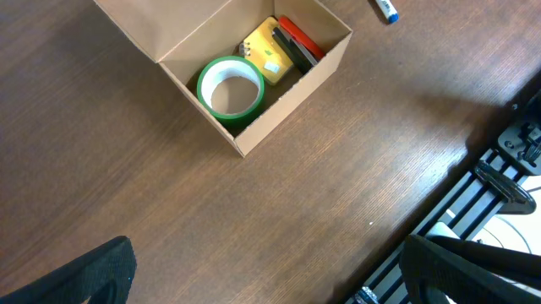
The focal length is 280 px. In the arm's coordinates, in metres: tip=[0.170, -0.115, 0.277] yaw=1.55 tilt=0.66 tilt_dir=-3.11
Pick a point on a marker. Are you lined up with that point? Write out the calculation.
Marker: at (387, 12)
Where the gripper would land if it went straight down: (277, 218)
Gap right in the image ≈ 0.167 m
Gap up in the image ≈ 0.311 m
Image right, in the arm's axes = (cos(yaw), sin(yaw)) = (cos(1.55), sin(1.55)) = (0.021, 1.000)
Image up, in the arm's axes = (-sin(yaw), cos(yaw)) = (-1.000, 0.021)
Move = gap right × image right + gap up × image up = 0.167 × (0.021, 1.000) + 0.311 × (-1.000, 0.021) = (-0.307, 0.174) m
New position = tip + move = (0.170, -0.115) + (-0.307, 0.174) = (-0.137, 0.059) m
Length of the move = √((-0.307)² + 0.174²) = 0.353 m
Lined up (within 0.02 m)? 0.353 ≥ 0.02, so no
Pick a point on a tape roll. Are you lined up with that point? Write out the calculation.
Tape roll: at (230, 67)
Where the gripper would land if it went straight down: (277, 218)
Gap right in the image ≈ -0.068 m
Gap up in the image ≈ 0.206 m
Image right, in the arm's axes = (cos(yaw), sin(yaw)) = (cos(1.55), sin(1.55)) = (0.021, 1.000)
Image up, in the arm's axes = (-sin(yaw), cos(yaw)) = (-1.000, 0.021)
Move = gap right × image right + gap up × image up = -0.068 × (0.021, 1.000) + 0.206 × (-1.000, 0.021) = (-0.207, -0.064) m
New position = tip + move = (0.170, -0.115) + (-0.207, -0.064) = (-0.037, -0.179) m
Length of the move = √((-0.207)² + (-0.064)²) = 0.217 m
Lined up (within 0.02 m)? 0.217 ≥ 0.02, so no
